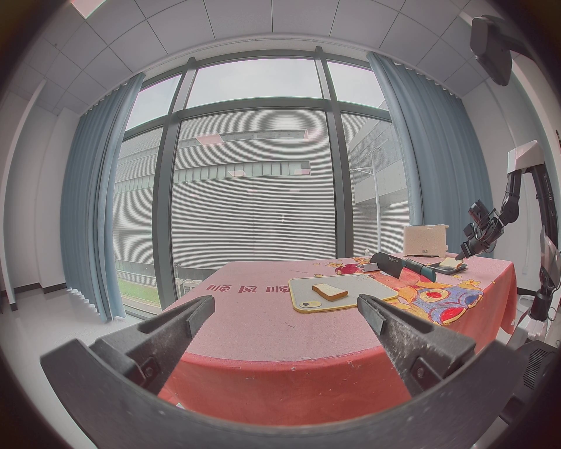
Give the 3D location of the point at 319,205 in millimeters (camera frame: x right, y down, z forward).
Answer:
(291, -129, 1138)

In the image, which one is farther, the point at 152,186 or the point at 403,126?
the point at 152,186

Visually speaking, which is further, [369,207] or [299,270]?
[369,207]

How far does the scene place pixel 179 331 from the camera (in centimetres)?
6.1

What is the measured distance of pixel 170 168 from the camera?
1.13m

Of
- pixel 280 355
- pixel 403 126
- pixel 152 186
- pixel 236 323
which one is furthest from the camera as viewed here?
pixel 152 186

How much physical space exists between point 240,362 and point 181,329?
0.15 m

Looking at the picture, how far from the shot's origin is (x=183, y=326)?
6.5 cm

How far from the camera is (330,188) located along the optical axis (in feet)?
3.73

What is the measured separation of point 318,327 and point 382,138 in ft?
5.03

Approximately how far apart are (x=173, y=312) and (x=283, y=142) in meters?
1.28

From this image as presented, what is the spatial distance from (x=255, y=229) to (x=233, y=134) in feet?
2.62

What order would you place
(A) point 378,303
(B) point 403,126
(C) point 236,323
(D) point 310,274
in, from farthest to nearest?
1. (B) point 403,126
2. (D) point 310,274
3. (C) point 236,323
4. (A) point 378,303

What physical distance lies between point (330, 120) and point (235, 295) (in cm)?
138.1

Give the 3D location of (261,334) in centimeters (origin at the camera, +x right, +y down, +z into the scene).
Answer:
(-3.1, 17.7, 21.2)

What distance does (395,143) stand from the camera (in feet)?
3.64

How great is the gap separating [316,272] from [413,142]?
132.1 centimetres

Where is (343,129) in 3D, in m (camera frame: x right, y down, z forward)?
(0.530, -0.792, 1.132)

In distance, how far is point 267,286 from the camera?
0.43 metres

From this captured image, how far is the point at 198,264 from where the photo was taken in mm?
1136

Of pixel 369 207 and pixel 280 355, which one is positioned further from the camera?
pixel 369 207

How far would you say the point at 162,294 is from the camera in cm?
97.4

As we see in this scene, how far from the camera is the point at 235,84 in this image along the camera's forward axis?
1.15 metres
